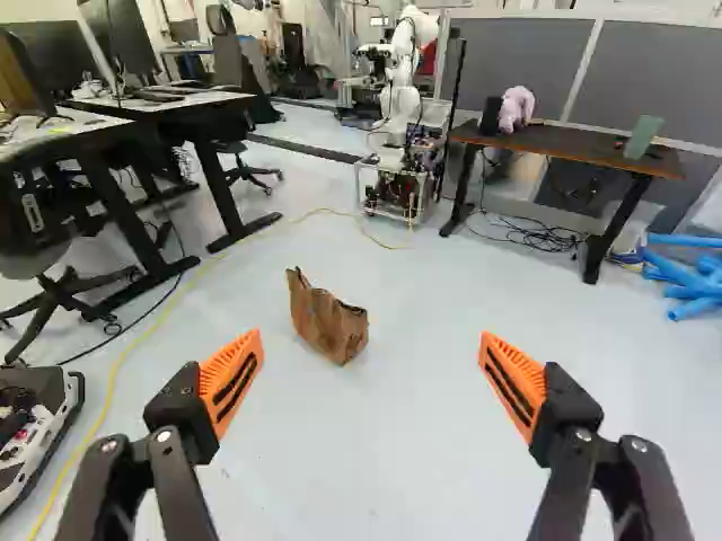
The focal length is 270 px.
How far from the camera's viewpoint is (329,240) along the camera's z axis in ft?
5.952

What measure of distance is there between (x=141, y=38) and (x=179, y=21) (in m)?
4.437

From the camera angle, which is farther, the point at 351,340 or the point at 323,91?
the point at 323,91

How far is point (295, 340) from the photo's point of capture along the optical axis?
1.200 m

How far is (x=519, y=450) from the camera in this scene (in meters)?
0.880

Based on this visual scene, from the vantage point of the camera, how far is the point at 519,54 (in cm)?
162.5

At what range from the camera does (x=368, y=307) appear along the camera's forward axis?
1361 mm

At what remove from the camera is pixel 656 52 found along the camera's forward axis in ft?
4.234

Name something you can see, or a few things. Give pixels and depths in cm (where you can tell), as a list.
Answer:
- floor (382, 450): 88.0 cm
- yellow cable (108, 398)
- pink toy (516, 108): 149.2 cm
- brown bag (328, 318): 102.3 cm

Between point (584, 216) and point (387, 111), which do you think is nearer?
point (387, 111)

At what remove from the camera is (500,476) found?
0.824 meters

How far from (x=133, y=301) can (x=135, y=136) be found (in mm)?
808

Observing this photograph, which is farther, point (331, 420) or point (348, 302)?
point (348, 302)

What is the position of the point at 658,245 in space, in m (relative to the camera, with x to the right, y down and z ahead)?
(1.808, -0.219, 1.644)

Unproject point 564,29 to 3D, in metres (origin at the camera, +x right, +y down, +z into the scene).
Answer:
(1.084, -1.399, 1.447)

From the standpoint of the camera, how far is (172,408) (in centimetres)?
11.1

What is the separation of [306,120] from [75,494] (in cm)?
547.4

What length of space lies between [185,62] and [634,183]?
640.9 centimetres
